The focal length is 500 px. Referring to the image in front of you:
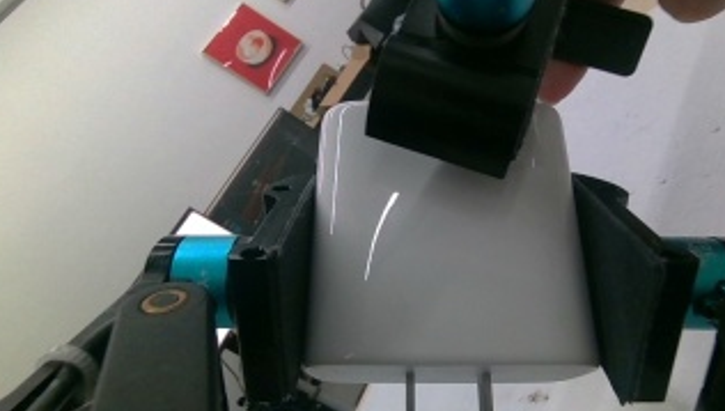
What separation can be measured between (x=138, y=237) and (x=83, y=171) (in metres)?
0.503

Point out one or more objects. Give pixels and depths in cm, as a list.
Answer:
- white USB charger (439, 267): 8.1 cm

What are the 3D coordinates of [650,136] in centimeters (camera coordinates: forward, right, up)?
(27.3, 16.5, 3.9)

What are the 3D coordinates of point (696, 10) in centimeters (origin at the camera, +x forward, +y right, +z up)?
(11.9, 8.4, 4.9)

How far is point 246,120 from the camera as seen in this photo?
325.3 centimetres

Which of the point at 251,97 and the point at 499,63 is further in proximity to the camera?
the point at 251,97

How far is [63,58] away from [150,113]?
591 millimetres

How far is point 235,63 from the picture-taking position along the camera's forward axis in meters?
3.304

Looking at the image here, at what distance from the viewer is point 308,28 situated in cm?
342.2

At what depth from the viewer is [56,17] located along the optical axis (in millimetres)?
3147

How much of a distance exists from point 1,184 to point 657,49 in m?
3.431

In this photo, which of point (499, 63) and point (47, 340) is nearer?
point (499, 63)

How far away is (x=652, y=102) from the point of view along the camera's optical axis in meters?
0.292

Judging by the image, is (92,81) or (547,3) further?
(92,81)

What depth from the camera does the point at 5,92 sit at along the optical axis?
9.921 ft

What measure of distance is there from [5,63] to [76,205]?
0.944 meters

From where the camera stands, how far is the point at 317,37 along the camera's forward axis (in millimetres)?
3425

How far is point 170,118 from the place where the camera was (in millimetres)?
3166
